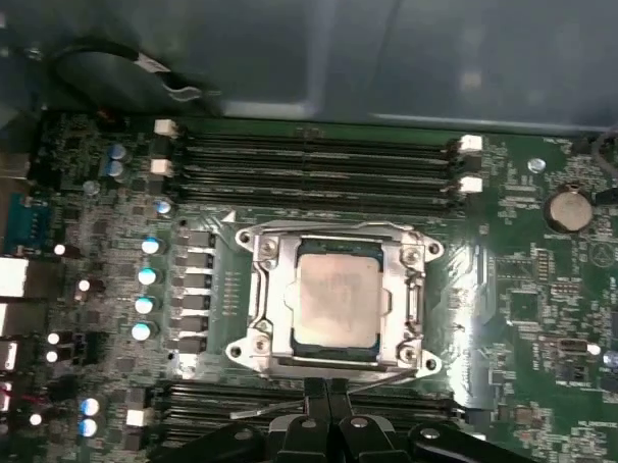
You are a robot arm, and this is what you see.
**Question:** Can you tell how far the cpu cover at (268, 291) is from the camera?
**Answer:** about 19.3 centimetres

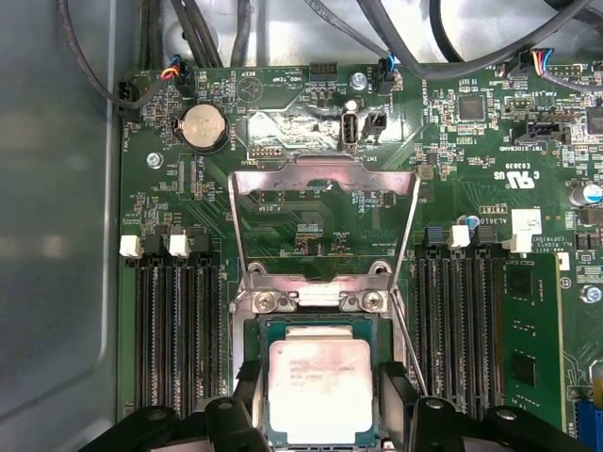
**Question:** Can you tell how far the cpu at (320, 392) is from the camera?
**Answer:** about 15.7 centimetres

